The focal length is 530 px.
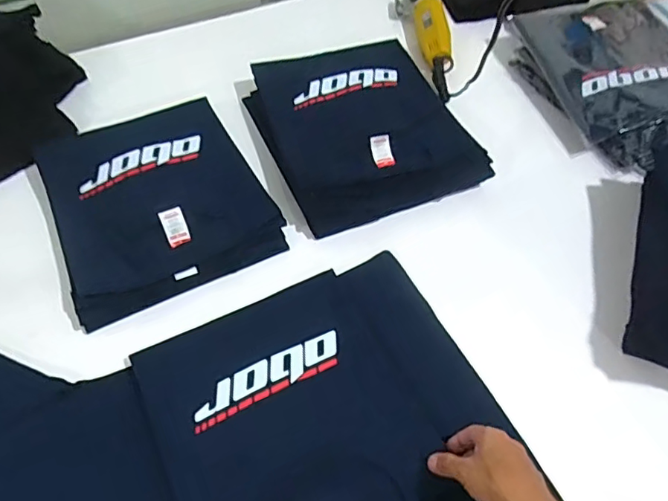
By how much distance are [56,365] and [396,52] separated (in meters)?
0.751

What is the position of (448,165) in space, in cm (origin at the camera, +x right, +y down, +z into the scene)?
(18.5, -13.7, 85.6)

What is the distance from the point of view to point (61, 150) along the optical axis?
861 mm

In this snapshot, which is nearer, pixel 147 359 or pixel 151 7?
pixel 147 359

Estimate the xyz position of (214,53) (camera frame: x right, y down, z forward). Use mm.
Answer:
(-239, -393, 1062)

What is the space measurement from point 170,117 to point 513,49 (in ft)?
2.192

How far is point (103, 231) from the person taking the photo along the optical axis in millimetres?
755

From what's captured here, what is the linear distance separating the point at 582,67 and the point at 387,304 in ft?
1.907

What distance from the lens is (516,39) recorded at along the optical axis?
1.038m

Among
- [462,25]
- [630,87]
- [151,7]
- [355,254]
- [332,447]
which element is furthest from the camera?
[151,7]

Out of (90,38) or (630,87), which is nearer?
(630,87)

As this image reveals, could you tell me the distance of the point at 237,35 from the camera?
1.090 m

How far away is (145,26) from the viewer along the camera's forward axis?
4.119 feet

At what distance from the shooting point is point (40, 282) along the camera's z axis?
2.452 ft

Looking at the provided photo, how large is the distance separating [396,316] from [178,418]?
0.306 m

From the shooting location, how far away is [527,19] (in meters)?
1.021

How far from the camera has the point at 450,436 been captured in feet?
2.045

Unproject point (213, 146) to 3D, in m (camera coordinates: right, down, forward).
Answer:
(-0.194, -0.169, 0.859)

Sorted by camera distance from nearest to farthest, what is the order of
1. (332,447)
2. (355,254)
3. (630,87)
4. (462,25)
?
(332,447), (355,254), (630,87), (462,25)

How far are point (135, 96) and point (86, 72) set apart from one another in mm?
114

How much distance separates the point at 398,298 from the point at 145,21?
957mm

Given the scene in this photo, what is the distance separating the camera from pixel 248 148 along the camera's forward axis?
911mm

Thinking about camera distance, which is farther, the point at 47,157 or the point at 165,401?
the point at 47,157
